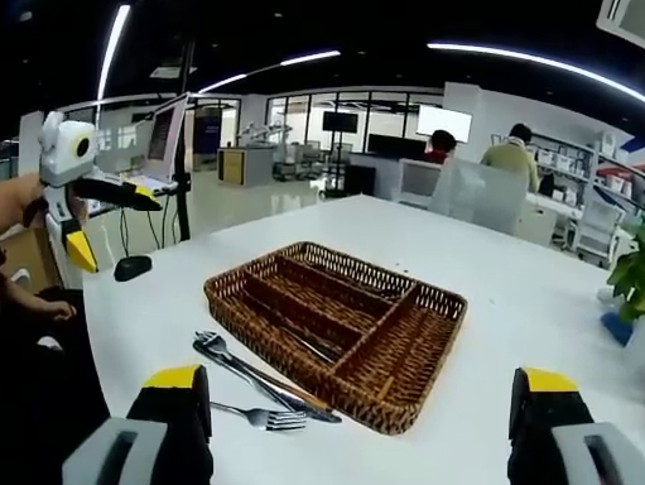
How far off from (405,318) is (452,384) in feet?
0.457

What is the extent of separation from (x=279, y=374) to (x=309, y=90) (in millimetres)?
6538

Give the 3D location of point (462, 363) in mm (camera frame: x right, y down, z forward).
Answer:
(204, 180, 326)

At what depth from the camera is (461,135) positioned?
2.754 metres

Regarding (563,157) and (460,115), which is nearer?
(460,115)

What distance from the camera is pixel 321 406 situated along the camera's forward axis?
25.9 centimetres

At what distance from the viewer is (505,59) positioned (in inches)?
111.49

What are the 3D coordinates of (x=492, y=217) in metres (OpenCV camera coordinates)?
(0.781, -0.122, 1.047)

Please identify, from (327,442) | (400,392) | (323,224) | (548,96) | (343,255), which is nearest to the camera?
(327,442)

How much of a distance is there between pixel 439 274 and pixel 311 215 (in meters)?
0.500

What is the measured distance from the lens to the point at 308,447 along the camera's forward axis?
0.678ft

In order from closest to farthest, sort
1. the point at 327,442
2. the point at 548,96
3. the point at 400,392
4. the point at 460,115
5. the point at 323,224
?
1. the point at 327,442
2. the point at 400,392
3. the point at 323,224
4. the point at 460,115
5. the point at 548,96

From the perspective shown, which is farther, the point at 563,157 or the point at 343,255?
the point at 563,157

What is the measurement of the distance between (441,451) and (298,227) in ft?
2.266

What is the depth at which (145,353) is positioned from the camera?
30.1cm

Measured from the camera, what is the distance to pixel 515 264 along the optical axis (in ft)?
2.120

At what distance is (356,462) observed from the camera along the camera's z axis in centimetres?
19.0

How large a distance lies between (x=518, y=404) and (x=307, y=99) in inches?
264.04

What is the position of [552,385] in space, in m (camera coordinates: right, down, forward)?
(0.085, 0.054, 0.061)

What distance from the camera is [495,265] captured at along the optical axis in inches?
25.03

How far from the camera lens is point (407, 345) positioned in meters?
0.349

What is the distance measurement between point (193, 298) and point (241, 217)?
324.1cm

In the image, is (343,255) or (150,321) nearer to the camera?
(150,321)
